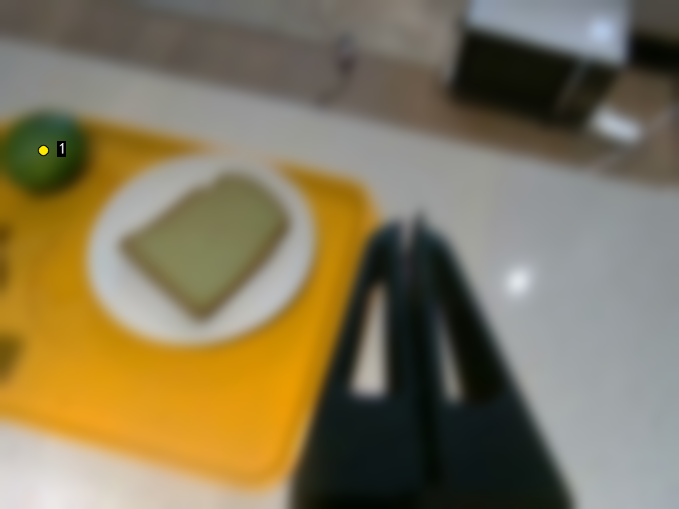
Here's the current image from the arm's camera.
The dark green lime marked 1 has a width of 8.1 cm.
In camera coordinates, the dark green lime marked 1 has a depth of 47.9 cm.
